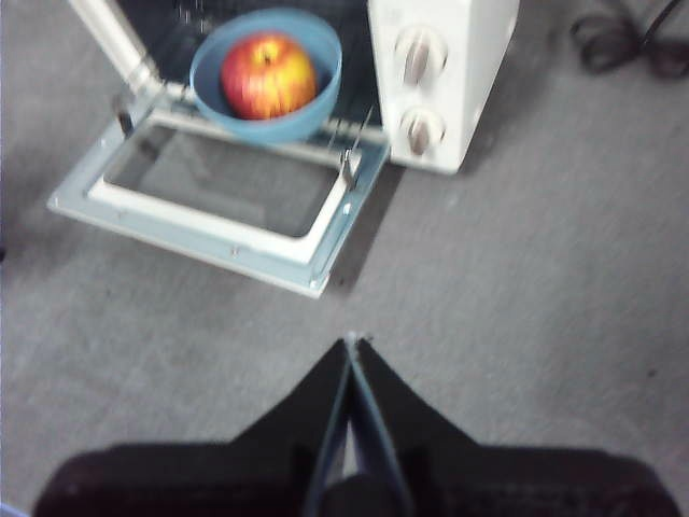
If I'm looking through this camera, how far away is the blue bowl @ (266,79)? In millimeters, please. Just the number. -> 359
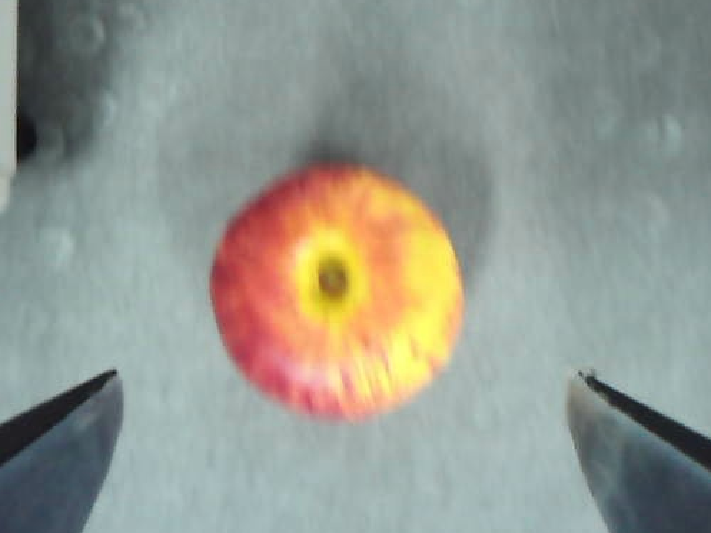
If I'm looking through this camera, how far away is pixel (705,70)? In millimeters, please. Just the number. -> 228
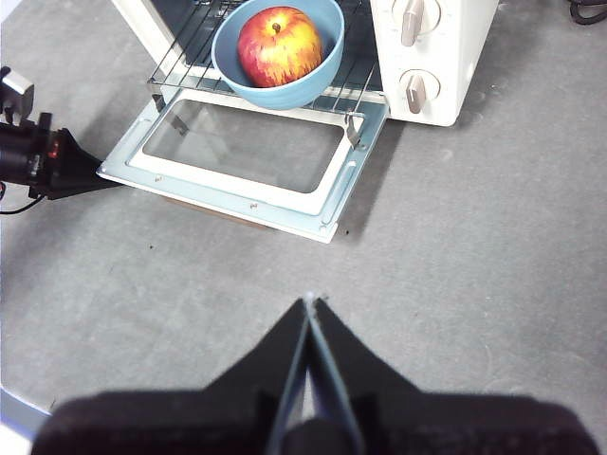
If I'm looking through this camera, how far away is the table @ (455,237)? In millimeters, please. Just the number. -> 394
